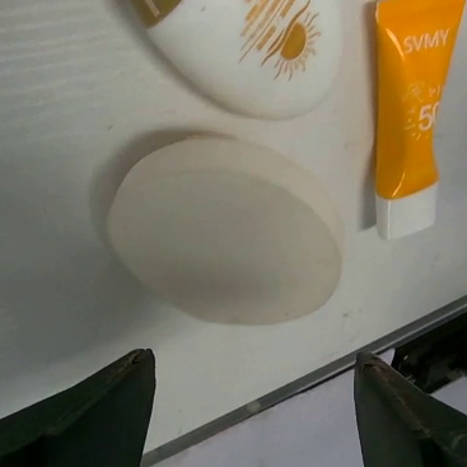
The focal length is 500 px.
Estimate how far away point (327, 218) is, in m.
0.178
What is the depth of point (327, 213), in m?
0.179
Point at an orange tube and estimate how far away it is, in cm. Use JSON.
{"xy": [416, 27], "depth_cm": 20.4}
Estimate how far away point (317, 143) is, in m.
0.231
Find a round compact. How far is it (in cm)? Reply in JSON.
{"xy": [227, 229], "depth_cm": 17.3}
